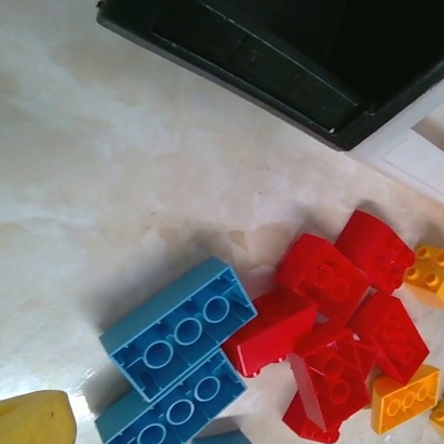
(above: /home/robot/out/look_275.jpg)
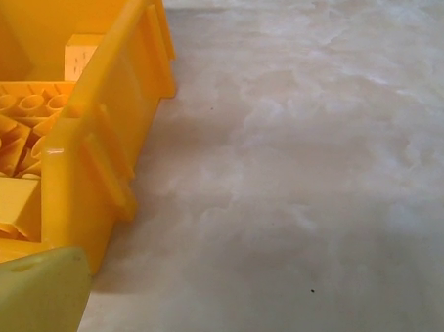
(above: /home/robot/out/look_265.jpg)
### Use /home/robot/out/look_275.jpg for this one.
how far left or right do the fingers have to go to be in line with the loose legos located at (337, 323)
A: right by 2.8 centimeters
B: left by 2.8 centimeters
A

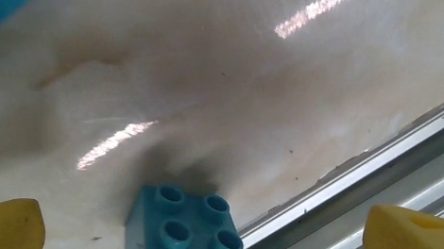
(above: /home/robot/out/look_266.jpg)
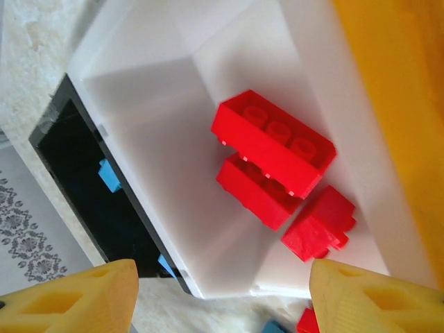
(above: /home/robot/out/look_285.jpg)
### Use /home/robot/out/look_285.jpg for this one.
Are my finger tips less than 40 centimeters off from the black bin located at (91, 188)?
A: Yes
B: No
A

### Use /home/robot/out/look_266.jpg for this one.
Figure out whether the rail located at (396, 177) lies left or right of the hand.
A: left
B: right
B

